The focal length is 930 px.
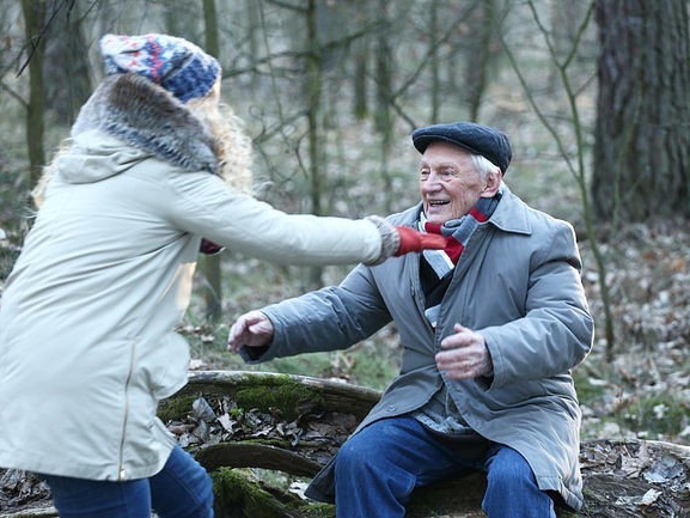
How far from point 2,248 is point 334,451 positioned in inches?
107

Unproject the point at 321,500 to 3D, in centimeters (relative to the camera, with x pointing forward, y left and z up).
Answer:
(396, 10, -103)

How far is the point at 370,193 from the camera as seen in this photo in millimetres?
14511

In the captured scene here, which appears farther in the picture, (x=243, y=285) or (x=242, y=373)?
(x=243, y=285)

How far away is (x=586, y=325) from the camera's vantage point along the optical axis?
11.7 feet

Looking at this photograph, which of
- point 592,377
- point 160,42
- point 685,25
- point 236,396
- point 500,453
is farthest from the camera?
point 685,25

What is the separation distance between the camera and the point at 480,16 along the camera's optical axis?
44.3ft

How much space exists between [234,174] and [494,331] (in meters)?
1.10

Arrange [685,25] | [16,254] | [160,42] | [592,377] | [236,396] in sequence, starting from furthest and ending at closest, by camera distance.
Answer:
[685,25] > [592,377] > [16,254] > [236,396] > [160,42]

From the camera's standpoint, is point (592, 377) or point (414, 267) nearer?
point (414, 267)

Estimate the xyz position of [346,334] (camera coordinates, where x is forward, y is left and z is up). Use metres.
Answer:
(4.06, -0.01, -0.33)

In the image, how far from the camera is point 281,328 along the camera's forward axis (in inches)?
152

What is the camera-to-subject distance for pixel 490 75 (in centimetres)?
2325

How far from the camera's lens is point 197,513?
329cm

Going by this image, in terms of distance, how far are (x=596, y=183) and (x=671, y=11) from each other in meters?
2.03

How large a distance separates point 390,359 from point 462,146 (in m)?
4.29

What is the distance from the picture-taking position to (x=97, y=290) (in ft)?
9.20

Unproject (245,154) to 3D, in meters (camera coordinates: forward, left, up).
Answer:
(3.16, 0.34, 0.35)

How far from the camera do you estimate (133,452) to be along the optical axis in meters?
2.87

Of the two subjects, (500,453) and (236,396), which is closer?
(500,453)

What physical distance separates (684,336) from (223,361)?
417 cm

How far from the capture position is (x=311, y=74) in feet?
30.0

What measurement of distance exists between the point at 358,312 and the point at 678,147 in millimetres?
7029
